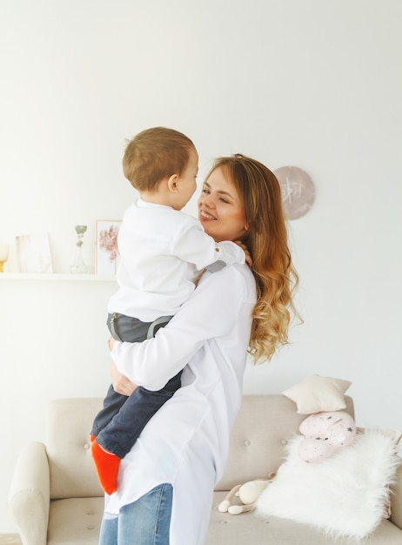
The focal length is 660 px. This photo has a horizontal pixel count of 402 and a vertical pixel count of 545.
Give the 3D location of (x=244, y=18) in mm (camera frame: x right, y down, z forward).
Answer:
(234, -1352, 3496)

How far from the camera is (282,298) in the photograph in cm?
168

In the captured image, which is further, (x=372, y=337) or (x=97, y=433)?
(x=372, y=337)

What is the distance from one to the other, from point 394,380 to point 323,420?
820 millimetres

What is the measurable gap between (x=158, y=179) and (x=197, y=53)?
211 centimetres

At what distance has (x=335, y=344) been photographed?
3604 millimetres

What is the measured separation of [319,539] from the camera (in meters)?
2.60

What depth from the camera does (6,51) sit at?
332 centimetres

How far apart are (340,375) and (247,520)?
1.14 m

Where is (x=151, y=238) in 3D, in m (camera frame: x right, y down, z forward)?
(-0.11, -0.08, 1.53)

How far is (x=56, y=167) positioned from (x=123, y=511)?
2321mm

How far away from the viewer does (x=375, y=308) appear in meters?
3.64

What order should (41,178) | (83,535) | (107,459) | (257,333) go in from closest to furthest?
1. (107,459)
2. (257,333)
3. (83,535)
4. (41,178)

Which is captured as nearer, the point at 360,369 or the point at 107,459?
the point at 107,459

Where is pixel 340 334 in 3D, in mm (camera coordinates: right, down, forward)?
(769, 342, 3611)

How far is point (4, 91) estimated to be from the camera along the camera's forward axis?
3.33 meters

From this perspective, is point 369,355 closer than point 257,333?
No

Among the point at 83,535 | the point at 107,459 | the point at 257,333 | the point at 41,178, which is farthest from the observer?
the point at 41,178

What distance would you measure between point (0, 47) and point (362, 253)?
2194 mm

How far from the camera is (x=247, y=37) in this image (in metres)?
3.50

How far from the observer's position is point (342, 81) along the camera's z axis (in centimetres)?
361

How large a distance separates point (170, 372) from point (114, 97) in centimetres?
228

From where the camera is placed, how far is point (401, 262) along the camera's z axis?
144 inches
